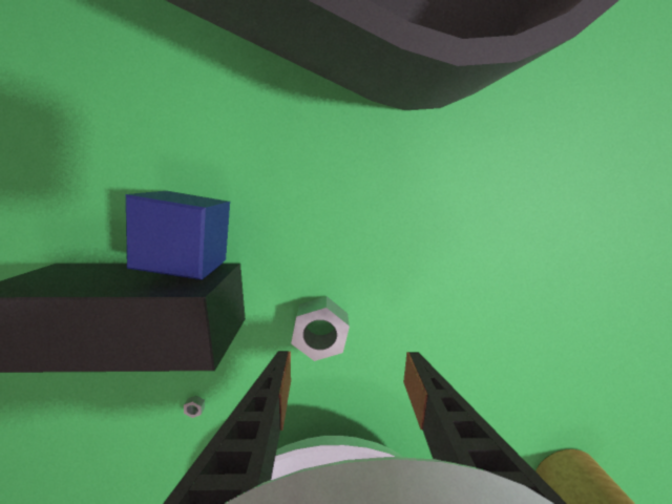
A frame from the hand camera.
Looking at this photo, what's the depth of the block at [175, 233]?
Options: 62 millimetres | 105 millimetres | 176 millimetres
105 millimetres
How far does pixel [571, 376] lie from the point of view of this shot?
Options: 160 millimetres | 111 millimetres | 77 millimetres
160 millimetres
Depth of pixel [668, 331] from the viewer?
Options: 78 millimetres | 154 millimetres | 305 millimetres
154 millimetres
